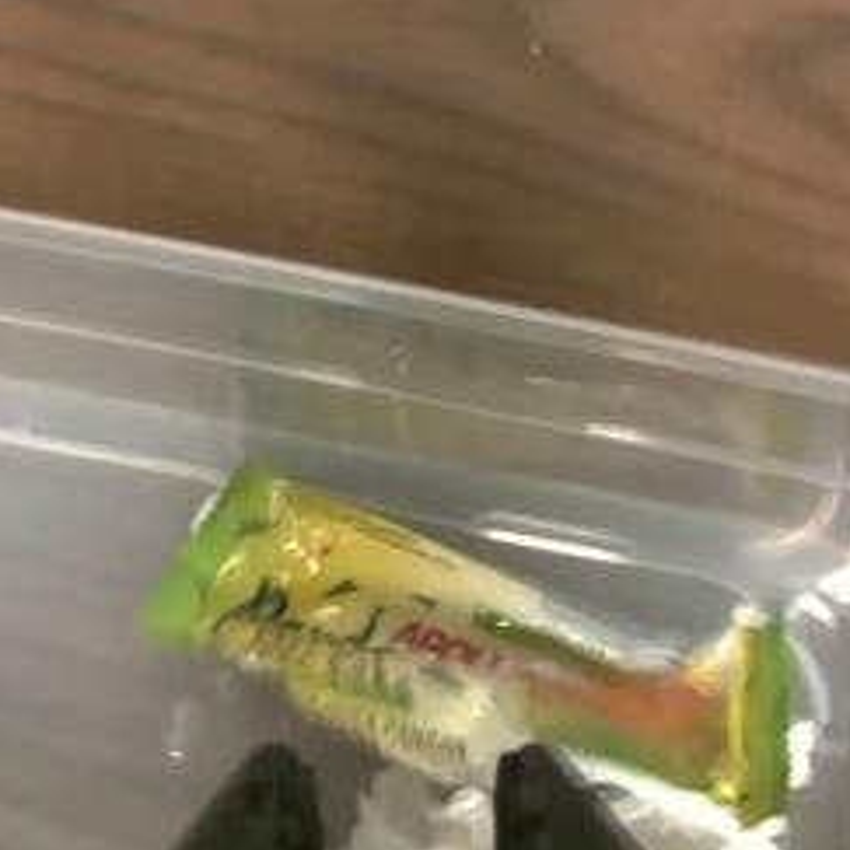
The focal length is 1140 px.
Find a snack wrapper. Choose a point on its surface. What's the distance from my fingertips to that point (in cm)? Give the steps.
Where the fingertips would meet: pixel (382, 802), depth ≈ 9.5 cm
Snack wrapper: pixel (428, 655), depth ≈ 23.5 cm
Ahead = object depth − fingertip depth = 23.5 − 9.5 = 14.0 cm
Right of the fingertips ≈ 0.8 cm
Down from the fingertips ≈ 1.9 cm
Total distance = √(ahead² + right² + down²) = √(14.0² + 0.8² + 1.9²) = 14.2 cm
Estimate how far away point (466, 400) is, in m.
0.208
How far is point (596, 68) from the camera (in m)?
0.326
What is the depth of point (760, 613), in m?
0.266
